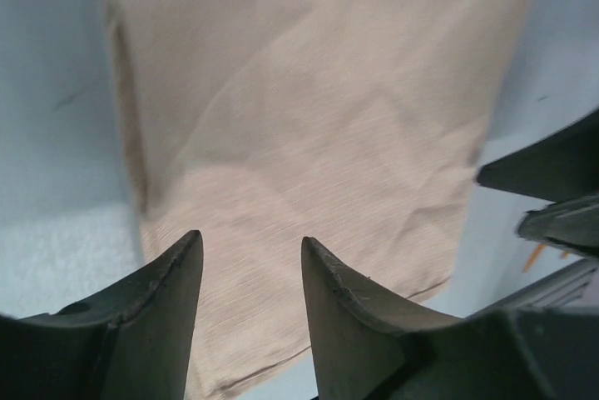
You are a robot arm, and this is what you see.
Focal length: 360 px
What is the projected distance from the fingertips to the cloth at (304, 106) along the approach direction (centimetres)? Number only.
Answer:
7.2
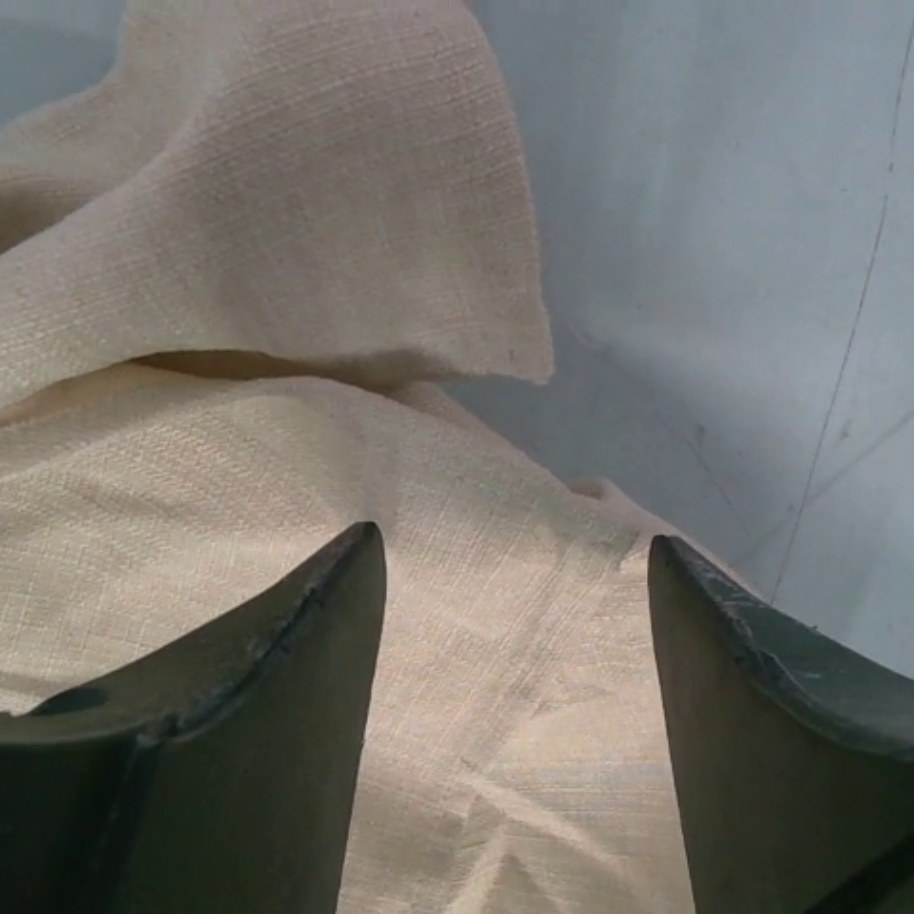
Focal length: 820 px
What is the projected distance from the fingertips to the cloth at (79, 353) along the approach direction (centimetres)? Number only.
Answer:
1.0
